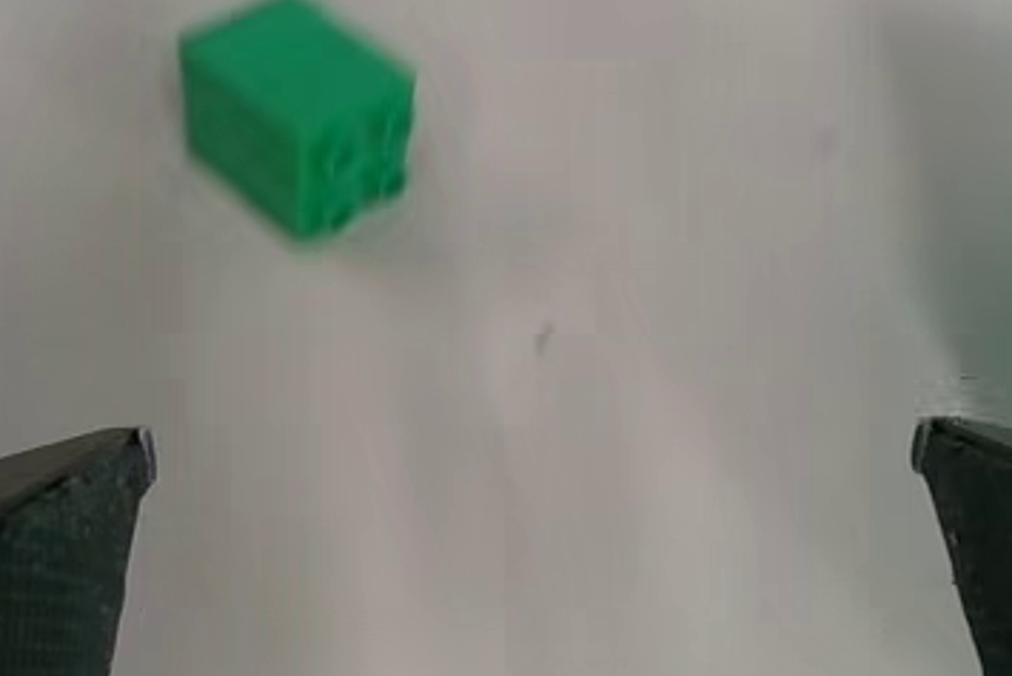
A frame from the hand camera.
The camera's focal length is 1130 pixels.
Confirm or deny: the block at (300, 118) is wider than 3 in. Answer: nope
